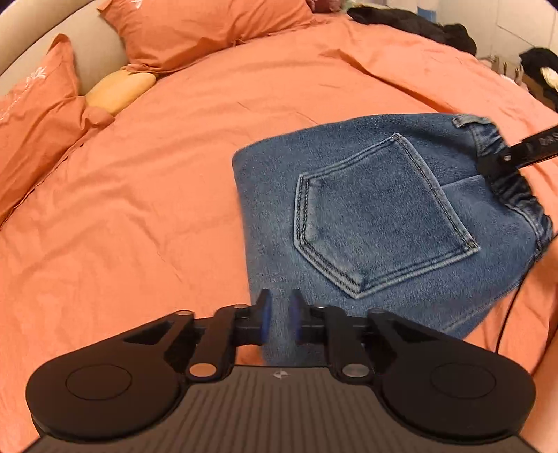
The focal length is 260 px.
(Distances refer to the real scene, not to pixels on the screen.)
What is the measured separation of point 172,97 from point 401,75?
53.4 centimetres

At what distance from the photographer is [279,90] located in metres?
0.458

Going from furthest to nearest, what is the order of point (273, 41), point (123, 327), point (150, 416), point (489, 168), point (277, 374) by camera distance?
point (273, 41)
point (123, 327)
point (489, 168)
point (277, 374)
point (150, 416)

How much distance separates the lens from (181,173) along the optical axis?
37.9 centimetres

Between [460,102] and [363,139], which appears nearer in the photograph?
[363,139]

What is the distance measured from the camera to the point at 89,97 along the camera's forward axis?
0.625m

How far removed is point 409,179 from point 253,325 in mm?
188

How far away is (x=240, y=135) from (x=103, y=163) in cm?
32.4

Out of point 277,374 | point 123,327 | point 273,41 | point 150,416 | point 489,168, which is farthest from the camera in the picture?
point 273,41

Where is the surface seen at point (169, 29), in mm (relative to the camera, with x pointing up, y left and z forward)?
(665, 360, 593)

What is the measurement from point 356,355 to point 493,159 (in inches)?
10.41

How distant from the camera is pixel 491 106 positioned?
1.143ft

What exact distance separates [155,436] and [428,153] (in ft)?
0.911

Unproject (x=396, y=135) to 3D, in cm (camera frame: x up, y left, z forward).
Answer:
(9.9, -11.2, 22.7)

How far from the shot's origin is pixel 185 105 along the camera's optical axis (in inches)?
19.83

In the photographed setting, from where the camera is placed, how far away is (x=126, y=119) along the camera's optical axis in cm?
55.5

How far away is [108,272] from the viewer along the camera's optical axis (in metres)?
0.305

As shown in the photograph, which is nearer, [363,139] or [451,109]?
[363,139]

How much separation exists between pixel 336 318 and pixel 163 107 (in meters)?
0.630

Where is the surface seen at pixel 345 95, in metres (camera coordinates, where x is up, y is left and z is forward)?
(0.256, -0.114, 0.417)

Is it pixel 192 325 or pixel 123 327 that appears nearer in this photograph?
pixel 192 325

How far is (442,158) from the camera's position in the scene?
0.722 ft

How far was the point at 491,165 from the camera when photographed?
0.202 meters
